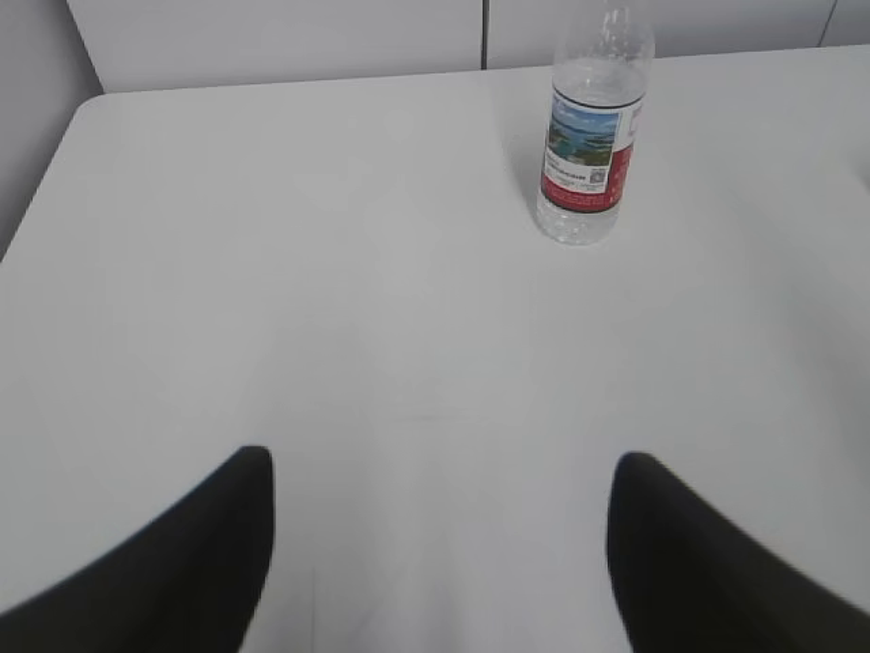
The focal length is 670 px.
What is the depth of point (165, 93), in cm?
70.7
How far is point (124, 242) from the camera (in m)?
0.545
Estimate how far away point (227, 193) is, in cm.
58.5
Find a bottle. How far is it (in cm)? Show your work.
Pixel: (605, 53)
Opposite edges: (553, 110), (635, 128)
Span in the image = sqrt((635 - 553)^2 + (128 - 110)^2) = 84 px
True span ≈ 5.5 cm
Distance from the camera = focal length * true span / span in the image = 670 * 5.5 / 84 = 43.9 cm
